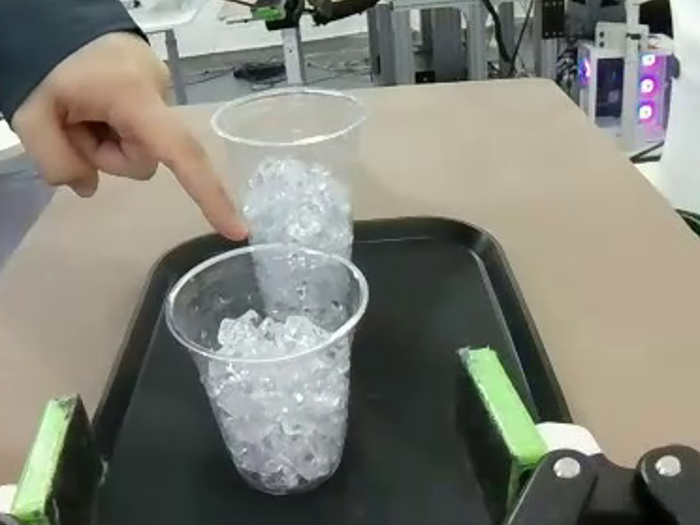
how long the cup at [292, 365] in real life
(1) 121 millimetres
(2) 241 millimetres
1
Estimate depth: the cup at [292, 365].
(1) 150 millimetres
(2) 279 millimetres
2
